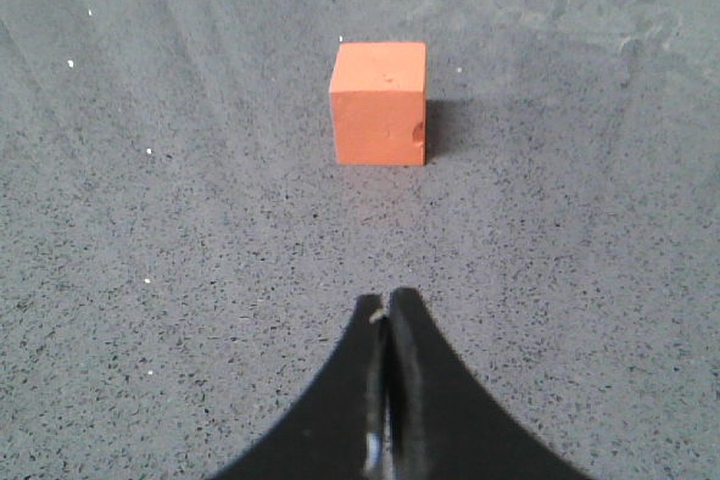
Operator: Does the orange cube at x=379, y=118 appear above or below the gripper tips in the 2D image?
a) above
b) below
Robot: a) above
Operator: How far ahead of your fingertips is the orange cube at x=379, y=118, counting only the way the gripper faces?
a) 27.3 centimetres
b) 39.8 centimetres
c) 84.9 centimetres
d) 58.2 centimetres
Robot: a) 27.3 centimetres
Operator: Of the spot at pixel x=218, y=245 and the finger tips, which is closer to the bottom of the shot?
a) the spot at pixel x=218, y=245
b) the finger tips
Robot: b) the finger tips
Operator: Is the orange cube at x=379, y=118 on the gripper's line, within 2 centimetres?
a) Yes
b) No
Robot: b) No
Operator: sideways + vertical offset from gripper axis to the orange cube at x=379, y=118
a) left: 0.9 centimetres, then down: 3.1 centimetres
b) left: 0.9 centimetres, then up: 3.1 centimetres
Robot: a) left: 0.9 centimetres, then down: 3.1 centimetres
